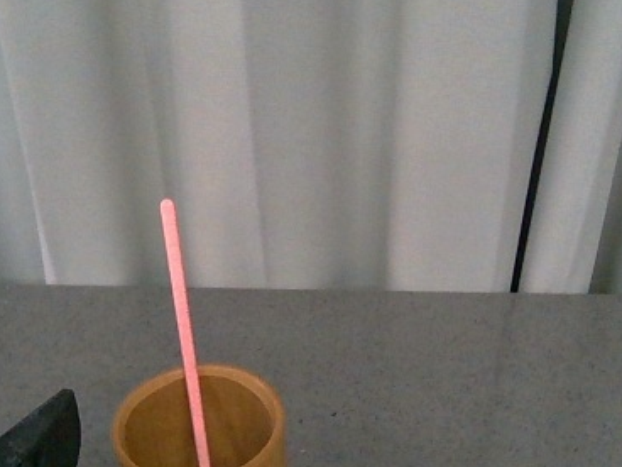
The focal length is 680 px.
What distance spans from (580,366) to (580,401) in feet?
0.148

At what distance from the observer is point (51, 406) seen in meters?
0.090

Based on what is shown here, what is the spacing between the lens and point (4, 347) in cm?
57.4

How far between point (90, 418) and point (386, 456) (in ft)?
0.727

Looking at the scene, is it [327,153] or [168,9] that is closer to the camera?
[168,9]

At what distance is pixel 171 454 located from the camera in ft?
1.152

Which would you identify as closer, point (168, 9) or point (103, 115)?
point (168, 9)

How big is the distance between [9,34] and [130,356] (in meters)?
0.280

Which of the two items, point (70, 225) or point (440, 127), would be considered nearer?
point (440, 127)

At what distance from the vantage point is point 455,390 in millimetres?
528

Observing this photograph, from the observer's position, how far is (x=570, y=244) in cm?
63.4

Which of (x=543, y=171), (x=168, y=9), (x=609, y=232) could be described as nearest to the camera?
(x=168, y=9)

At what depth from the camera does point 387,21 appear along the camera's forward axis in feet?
1.825

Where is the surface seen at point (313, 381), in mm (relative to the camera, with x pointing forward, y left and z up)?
(538, -2, -119)

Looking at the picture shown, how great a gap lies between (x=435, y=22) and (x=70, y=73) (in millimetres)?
300

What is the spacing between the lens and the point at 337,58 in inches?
22.35

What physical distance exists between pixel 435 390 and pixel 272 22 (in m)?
0.315

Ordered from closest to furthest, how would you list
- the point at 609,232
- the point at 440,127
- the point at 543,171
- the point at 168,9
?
the point at 168,9 < the point at 440,127 < the point at 543,171 < the point at 609,232

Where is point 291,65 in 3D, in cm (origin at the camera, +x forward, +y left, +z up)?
(55.5, 1.6, 13.7)

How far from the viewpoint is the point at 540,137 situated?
0.613 m

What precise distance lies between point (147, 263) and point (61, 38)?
23.3cm

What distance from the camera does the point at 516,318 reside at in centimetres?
61.6

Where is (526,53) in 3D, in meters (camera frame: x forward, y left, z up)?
(0.542, -0.170, 0.142)
